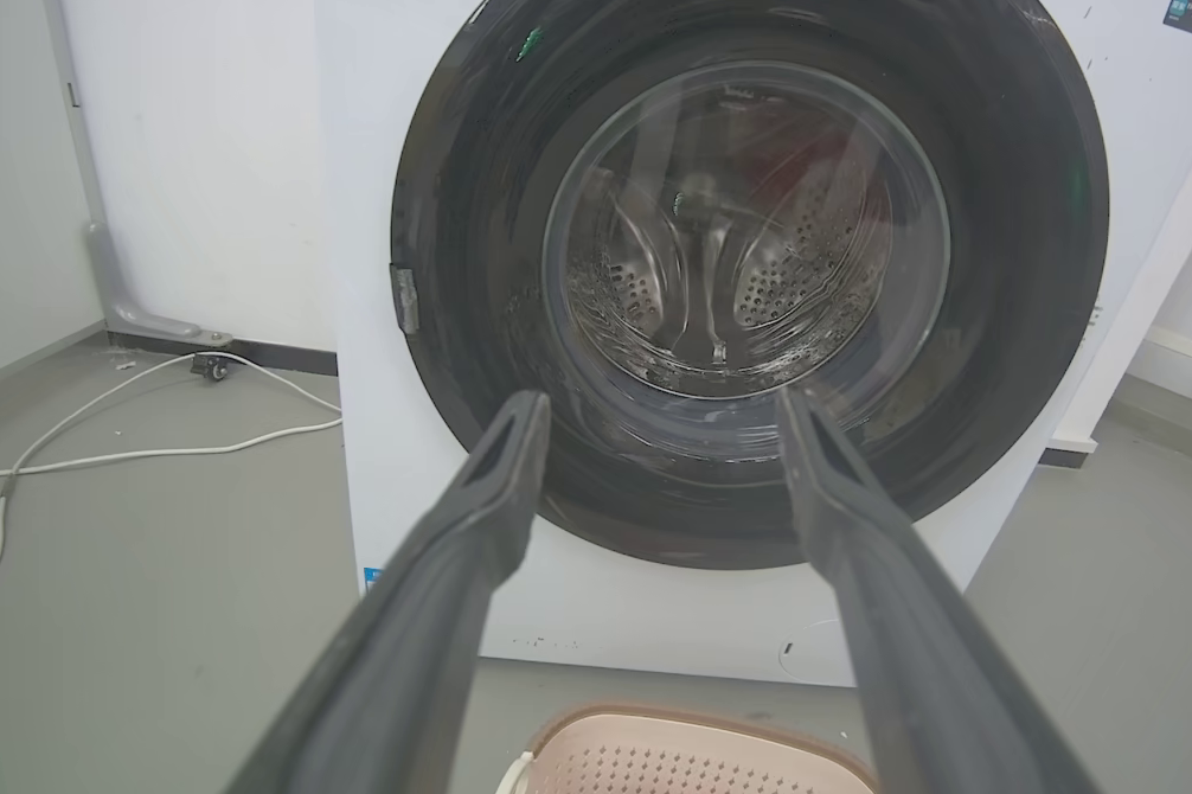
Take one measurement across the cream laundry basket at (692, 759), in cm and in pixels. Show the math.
True span ≈ 26.1 cm
Edges: (519, 759), (854, 759)
Span in pixels = 854 - 519 = 335 px
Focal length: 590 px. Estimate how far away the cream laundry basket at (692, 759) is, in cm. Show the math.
Distance from the camera = focal length · true span / span in pixels = 590 · 26.1 / 335 = 46.0 cm
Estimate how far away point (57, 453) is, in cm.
82.1
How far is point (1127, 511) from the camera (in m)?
1.134
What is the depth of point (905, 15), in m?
0.334
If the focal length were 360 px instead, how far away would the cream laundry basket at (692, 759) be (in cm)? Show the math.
Distance from the camera = focal length · true span / span in pixels = 360 · 26.1 / 335 = 28.0 cm
